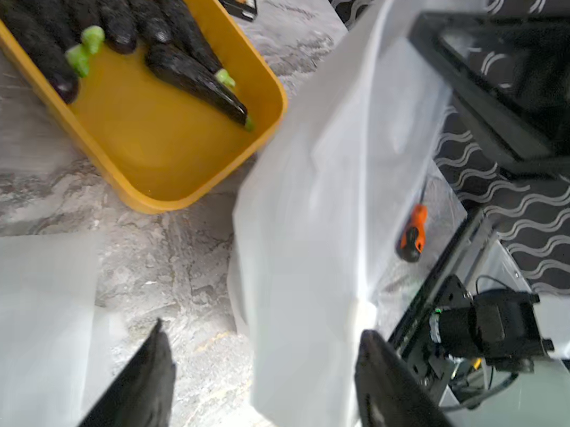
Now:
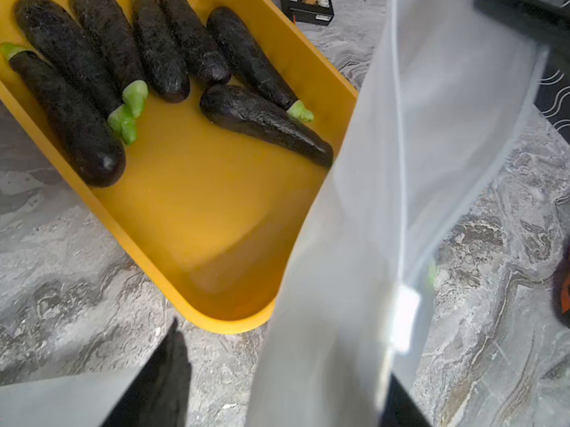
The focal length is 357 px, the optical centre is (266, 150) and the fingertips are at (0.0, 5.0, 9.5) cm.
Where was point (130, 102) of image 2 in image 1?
[88, 41]
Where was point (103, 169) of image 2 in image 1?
[62, 89]
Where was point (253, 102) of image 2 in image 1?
[188, 62]
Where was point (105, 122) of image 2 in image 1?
[64, 55]
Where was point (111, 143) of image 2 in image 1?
[69, 72]
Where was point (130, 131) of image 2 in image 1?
[84, 67]
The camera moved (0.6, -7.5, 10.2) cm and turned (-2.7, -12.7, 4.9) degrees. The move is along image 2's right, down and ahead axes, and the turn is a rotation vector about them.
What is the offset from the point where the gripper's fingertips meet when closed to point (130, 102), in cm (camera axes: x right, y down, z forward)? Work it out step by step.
Same point in image 1: (88, 41)
Lens distortion: small, but non-square pixels can throw off triangulation
Estimated depth ~ 30.7 cm
Right of the camera ~ -11.7 cm
Down from the camera ~ -3.9 cm
Offset = (right, down, depth) - fingertips = (-11.7, -3.9, 30.7) - (0.0, 5.0, 9.5) = (-11.7, -8.9, 21.2) cm
Would closing now pinch that exact spot? no
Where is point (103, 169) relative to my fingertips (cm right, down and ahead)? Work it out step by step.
Same point in image 1: (62, 89)
Lens distortion: small, but non-square pixels can throw off triangulation
Estimated depth ~ 29.0 cm
Right of the camera ~ -13.3 cm
Down from the camera ~ 1.4 cm
Offset = (right, down, depth) - fingertips = (-13.3, 1.4, 29.0) - (0.0, 5.0, 9.5) = (-13.3, -3.6, 19.5) cm
Would closing now pinch that exact spot? no
